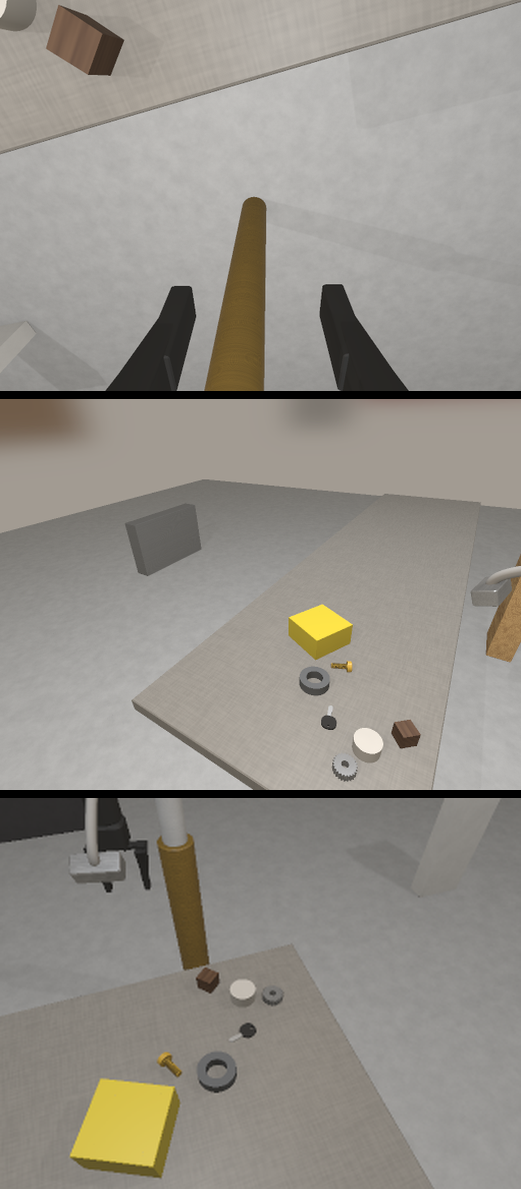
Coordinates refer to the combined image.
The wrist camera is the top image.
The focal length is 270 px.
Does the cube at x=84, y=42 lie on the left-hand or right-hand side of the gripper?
left
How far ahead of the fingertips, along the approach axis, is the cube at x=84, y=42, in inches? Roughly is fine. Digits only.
4
